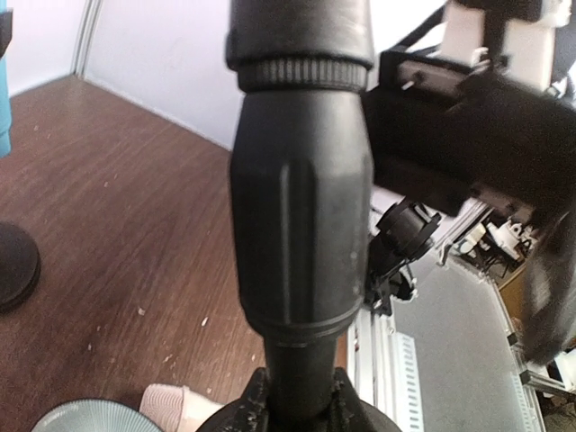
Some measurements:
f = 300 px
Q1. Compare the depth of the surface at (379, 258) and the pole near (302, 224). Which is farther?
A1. the surface at (379, 258)

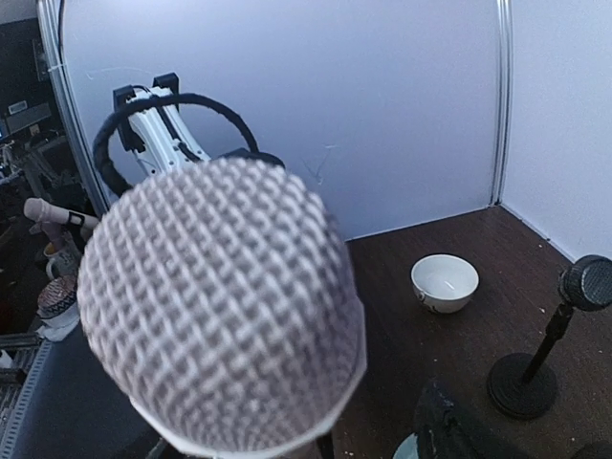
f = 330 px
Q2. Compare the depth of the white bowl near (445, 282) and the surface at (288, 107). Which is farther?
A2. the surface at (288, 107)

